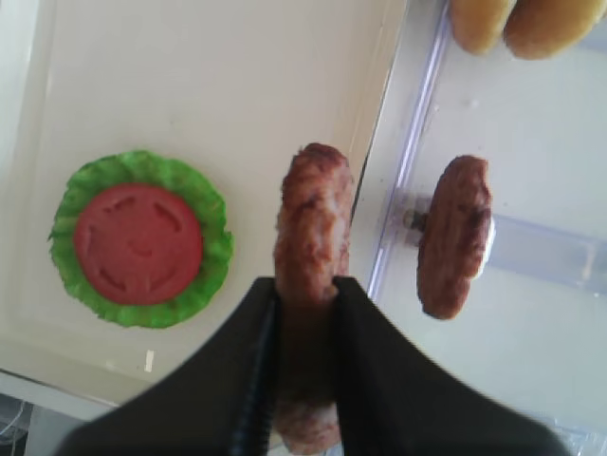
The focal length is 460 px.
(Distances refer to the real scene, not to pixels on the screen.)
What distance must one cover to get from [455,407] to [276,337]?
0.049 metres

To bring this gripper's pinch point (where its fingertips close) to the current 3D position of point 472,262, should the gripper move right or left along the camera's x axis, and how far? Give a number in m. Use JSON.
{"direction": "right", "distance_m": 0.075}

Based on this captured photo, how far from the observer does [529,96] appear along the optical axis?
11.33 inches

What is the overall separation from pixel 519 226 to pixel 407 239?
2.75 inches

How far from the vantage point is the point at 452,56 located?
11.45 inches

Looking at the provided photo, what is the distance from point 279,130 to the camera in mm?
308

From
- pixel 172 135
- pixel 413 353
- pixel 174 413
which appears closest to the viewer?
pixel 174 413

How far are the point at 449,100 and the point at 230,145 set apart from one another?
0.145 meters

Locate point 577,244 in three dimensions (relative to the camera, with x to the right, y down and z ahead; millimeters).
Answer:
(170, 20, 294)

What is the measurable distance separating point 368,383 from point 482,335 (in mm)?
265

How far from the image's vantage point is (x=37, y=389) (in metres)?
0.328

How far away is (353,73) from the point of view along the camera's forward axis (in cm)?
29.9

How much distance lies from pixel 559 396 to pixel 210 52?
1.059 feet

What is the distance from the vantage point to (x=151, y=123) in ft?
1.047

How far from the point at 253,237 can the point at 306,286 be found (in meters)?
0.218

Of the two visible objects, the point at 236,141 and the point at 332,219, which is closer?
the point at 332,219

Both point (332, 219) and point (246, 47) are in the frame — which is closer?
point (332, 219)

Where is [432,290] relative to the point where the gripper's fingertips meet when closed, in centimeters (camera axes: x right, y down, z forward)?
(6.3, 1.3, 10.7)

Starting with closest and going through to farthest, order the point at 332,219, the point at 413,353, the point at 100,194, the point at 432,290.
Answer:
the point at 413,353, the point at 332,219, the point at 432,290, the point at 100,194

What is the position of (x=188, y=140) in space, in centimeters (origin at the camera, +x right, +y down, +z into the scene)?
(-8.0, -5.0, 31.7)

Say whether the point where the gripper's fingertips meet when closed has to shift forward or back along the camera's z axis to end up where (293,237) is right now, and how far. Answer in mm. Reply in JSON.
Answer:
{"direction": "back", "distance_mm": 19}

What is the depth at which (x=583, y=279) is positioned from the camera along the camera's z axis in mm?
296

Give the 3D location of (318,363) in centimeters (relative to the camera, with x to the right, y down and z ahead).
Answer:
(0.3, 3.5, 10.9)

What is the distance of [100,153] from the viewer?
12.84 inches

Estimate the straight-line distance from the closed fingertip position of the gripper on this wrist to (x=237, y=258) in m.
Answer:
0.204

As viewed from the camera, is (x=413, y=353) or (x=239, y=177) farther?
(x=239, y=177)

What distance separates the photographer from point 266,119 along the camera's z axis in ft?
1.013
